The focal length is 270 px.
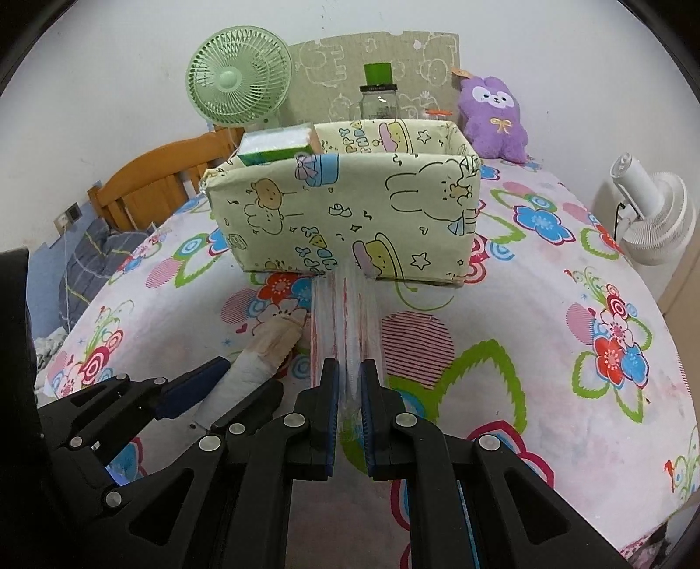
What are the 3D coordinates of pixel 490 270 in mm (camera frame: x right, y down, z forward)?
(117, -24, 198)

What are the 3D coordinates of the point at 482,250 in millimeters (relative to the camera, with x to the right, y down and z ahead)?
(120, -44, 216)

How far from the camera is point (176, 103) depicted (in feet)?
1.705

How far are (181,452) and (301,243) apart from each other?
0.166m

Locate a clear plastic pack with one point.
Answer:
(346,315)

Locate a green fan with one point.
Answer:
[239, 77]

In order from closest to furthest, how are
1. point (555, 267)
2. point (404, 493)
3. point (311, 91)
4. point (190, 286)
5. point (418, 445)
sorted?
point (418, 445)
point (404, 493)
point (555, 267)
point (190, 286)
point (311, 91)

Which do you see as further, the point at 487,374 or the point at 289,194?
the point at 289,194

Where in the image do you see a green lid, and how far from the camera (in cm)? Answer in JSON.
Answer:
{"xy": [378, 74], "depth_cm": 36.0}

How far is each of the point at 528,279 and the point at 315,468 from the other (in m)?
0.208

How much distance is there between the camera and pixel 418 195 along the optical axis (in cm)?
14.5

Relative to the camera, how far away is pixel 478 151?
0.408 meters

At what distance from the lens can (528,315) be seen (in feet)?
0.528

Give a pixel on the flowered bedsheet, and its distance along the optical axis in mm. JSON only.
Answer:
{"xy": [547, 350], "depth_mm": 139}

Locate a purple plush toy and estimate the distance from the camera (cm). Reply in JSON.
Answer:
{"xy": [492, 116], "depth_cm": 36.7}

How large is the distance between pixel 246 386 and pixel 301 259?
0.344 feet

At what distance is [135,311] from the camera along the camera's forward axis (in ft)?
0.746

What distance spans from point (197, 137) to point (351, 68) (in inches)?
18.31

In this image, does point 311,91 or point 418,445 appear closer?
point 418,445

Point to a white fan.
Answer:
[648, 219]

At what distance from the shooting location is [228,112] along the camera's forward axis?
369 mm

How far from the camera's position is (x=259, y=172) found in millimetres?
152

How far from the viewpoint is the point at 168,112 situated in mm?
540
